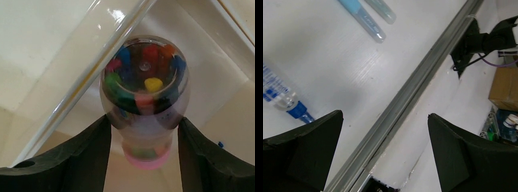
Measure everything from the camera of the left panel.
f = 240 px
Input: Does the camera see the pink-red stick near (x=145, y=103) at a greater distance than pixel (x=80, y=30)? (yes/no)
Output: no
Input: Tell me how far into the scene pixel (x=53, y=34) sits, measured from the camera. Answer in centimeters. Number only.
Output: 16.3
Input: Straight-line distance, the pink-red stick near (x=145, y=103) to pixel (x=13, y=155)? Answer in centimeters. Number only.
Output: 8.0
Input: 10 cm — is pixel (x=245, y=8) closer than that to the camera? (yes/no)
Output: no
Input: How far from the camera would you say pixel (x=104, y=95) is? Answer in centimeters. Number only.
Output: 12.3
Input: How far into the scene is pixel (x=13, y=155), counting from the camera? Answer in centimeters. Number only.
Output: 13.6
